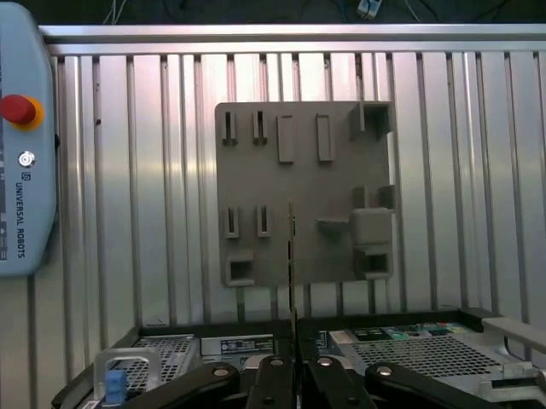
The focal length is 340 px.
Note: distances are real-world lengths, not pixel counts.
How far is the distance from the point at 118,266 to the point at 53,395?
16.1 cm

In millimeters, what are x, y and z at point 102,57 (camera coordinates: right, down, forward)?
(-201, -181, 398)

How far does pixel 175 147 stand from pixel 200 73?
9.7 cm

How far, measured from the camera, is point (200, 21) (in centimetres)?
123.8

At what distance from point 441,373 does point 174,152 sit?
13.73 inches

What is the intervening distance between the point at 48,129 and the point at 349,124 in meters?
0.34

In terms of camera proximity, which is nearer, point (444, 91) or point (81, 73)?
point (81, 73)

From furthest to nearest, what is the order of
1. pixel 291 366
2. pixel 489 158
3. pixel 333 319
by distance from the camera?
1. pixel 489 158
2. pixel 333 319
3. pixel 291 366

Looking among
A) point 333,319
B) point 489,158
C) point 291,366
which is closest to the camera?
point 291,366

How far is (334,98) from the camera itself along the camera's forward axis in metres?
0.41

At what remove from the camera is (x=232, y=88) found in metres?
0.41

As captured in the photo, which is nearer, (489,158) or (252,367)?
(252,367)

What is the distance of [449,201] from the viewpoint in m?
0.42

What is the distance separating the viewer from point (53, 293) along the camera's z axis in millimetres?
384

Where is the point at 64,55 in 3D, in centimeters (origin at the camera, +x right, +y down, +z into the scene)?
(-24.6, -18.3, 39.7)

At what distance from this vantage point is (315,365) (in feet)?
0.36

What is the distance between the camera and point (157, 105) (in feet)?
1.32

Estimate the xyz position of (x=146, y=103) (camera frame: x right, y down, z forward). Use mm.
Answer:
(-149, -127, 401)

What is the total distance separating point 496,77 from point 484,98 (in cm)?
3.1

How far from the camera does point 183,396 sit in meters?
0.09

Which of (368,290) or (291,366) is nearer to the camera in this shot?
(291,366)

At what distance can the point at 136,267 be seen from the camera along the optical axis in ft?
1.30

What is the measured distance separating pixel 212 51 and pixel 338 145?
0.19 m
